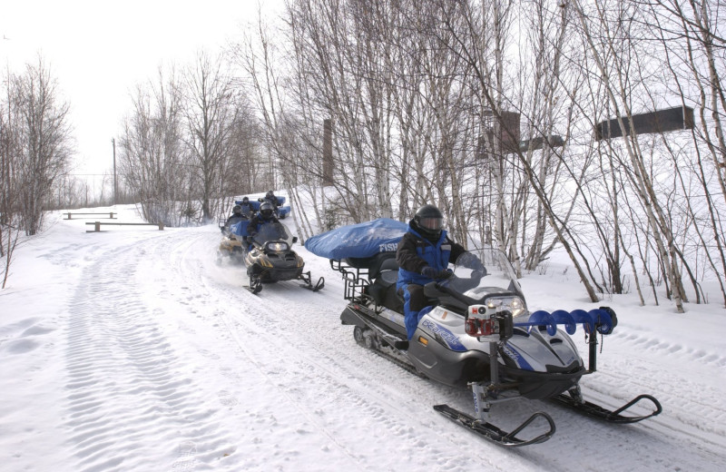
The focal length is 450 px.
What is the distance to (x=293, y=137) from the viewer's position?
14.1 m

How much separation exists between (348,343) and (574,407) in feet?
8.35

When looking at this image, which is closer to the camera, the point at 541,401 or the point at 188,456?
the point at 188,456

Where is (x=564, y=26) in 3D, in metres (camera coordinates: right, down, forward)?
(3.48, -3.62, 7.80)

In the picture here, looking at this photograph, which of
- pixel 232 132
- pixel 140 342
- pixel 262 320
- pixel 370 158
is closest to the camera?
pixel 140 342

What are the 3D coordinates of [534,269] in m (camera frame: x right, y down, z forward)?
(4.14, 0.80, 10.91)

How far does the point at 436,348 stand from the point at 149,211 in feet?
103

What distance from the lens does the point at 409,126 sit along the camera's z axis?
1026cm

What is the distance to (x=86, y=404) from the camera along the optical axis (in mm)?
3336

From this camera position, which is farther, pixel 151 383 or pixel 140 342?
pixel 140 342

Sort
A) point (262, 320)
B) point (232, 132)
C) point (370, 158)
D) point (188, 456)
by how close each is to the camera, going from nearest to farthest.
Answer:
point (188, 456)
point (262, 320)
point (370, 158)
point (232, 132)

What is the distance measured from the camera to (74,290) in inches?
289

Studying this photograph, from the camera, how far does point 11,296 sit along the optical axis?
272 inches

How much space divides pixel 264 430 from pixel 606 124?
7.00 m

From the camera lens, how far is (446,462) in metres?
2.80

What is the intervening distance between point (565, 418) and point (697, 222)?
5.26 m

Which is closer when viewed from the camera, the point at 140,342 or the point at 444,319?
the point at 444,319

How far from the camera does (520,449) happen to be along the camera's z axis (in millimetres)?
2967

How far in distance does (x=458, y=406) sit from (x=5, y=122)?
402 inches

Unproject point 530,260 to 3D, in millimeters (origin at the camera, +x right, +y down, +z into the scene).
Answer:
(4001, 596, 10781)

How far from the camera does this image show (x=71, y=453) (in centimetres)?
269

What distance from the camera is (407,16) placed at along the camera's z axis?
7.28m

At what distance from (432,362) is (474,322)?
0.83m
